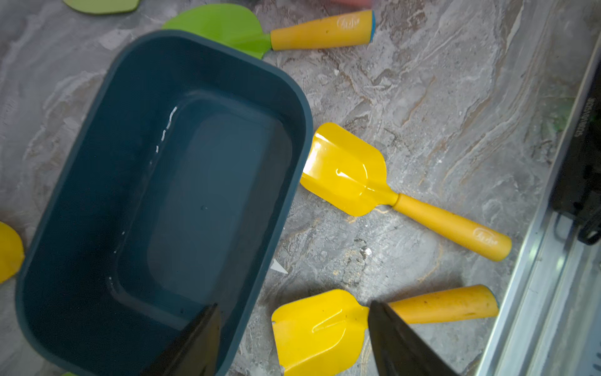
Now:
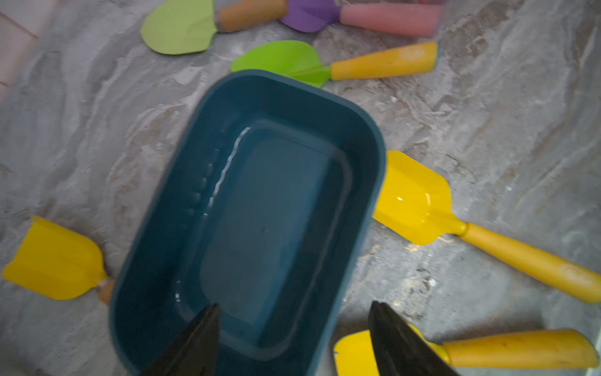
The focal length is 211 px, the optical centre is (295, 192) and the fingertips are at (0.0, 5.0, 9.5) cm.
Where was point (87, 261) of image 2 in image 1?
[5, 249]
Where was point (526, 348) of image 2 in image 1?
[443, 304]
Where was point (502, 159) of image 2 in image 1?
[435, 132]
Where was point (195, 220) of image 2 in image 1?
[127, 200]
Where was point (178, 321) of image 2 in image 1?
[110, 304]
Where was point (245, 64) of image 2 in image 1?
[170, 26]
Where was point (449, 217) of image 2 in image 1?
[384, 189]
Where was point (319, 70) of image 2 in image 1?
[260, 38]
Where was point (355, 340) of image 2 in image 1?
[292, 309]
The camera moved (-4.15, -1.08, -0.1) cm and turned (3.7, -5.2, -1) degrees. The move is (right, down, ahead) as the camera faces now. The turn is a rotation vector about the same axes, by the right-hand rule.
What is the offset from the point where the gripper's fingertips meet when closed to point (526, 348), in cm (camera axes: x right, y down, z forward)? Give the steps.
Same point in image 1: (443, 304)
Lens distortion: small
Corrected for the turn = (443, 304) rotated by (-3.7, 5.2, 1) degrees = (478, 334)
Parallax in x = 478 − 526 = -48 px
Pixels from centre = 478 − 295 = 183 px
Depth = (focal length × move right − pixels from centre × move ahead) / parallax = (211 × (-4.15) − 183 × (-0.1)) / (-48) = (-875.65 − (-18.3)) / (-48) = -857.35 / (-48) = 17.9 cm
Right of the camera ≈ 19.9 cm
Down from the camera ≈ 12.4 cm
From the fingertips = (right, down, depth) − fingertips = (19.9, 12.4, 17.9) − (0.0, 5.0, 9.5) = (19.9, 7.4, 8.4) cm
Between the fingers? no
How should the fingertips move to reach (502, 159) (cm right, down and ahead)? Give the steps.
Same point in image 1: (435, 132)
Lens distortion: small
Corrected for the turn = (435, 132) rotated by (-3.7, 5.2, 1) degrees = (463, 146)
Parallax in x = 463 − 502 = -39 px
Pixels from centre = 463 − 295 = 168 px
Depth = (focal length × move right − pixels from centre × move ahead) / parallax = (211 × (-4.15) − 168 × (-0.1)) / (-39) = (-875.65 − (-16.8)) / (-39) = -858.85 / (-39) = 22.0 cm
Right of the camera ≈ 21.8 cm
Down from the camera ≈ -3.3 cm
From the fingertips = (right, down, depth) − fingertips = (21.8, -3.3, 22.0) − (0.0, 5.0, 9.5) = (21.8, -8.3, 12.5) cm
Between the fingers? no
